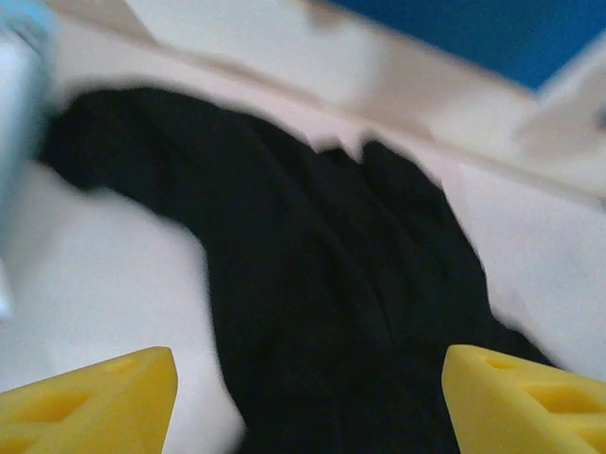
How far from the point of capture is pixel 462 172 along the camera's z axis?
0.59 m

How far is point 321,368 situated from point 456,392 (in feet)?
0.79

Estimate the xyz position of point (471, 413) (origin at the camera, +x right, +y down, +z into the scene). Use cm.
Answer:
(3.7, 4.1, 8.0)

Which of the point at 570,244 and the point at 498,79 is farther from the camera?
the point at 570,244

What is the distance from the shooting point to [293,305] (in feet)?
1.08

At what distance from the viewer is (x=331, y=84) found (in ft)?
1.70

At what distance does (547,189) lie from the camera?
26.89 inches

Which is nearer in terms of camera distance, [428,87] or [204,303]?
[204,303]

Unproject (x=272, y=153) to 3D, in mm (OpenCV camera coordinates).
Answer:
(-34, -80, 407)

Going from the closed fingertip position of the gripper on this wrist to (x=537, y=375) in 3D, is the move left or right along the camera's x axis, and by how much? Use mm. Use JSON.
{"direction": "right", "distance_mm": 45}

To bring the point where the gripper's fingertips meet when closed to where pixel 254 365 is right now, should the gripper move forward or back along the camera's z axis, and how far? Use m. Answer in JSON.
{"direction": "forward", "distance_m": 0.205}

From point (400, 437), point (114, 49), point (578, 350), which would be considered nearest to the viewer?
point (400, 437)

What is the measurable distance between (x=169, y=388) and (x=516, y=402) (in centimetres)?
7.6

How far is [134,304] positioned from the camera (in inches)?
11.83

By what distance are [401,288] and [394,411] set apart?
0.12m

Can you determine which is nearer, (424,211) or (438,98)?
(424,211)

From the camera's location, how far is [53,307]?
10.87 inches

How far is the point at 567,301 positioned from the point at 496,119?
291 millimetres

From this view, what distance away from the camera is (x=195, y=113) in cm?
39.1

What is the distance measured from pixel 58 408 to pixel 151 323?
0.24m

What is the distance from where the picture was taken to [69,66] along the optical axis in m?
0.39

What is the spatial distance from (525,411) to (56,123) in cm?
40.5

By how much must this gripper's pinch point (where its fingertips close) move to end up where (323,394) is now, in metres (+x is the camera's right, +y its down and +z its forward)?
(0.015, 0.102, 0.208)

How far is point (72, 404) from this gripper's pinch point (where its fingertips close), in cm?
5.2

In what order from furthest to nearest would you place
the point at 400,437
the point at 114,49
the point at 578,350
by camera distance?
the point at 578,350 → the point at 114,49 → the point at 400,437

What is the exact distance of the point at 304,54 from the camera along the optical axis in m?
0.48

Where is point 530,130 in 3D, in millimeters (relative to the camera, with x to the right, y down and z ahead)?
(369, -157, 600)
